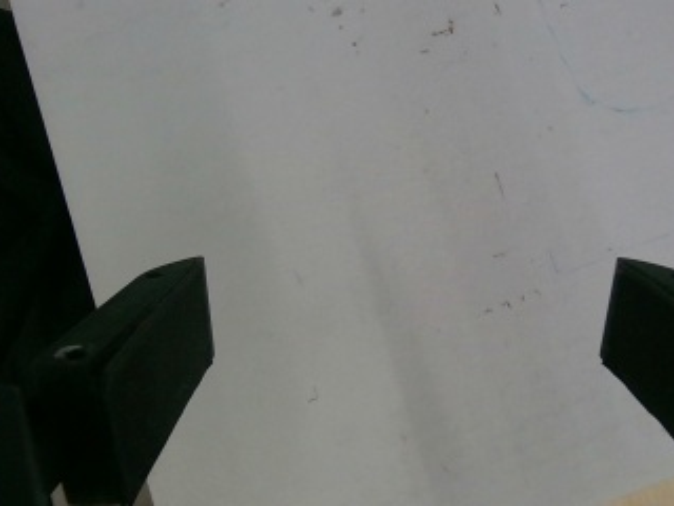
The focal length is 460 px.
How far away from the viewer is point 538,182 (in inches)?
10.00

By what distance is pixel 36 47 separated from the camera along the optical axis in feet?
0.924

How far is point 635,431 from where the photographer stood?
0.239 metres

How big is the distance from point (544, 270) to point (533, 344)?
41mm

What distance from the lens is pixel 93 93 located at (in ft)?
0.906

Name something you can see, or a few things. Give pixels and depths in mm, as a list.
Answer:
- bare white sheet (392, 211): 258 mm

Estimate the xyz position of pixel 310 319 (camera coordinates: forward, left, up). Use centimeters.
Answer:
(25.6, 1.4, -3.7)

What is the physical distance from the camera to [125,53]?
0.277 meters

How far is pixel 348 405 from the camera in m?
0.251

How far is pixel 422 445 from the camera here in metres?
0.246

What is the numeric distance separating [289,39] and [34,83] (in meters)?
0.153

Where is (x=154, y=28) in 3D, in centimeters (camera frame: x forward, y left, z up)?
(27.7, 10.8, 13.4)

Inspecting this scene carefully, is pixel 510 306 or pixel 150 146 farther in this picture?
pixel 150 146

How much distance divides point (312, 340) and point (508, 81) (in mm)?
187

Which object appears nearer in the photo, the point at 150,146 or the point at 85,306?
the point at 150,146

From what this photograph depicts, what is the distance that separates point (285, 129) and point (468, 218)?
0.382ft

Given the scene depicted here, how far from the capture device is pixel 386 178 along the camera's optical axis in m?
0.260
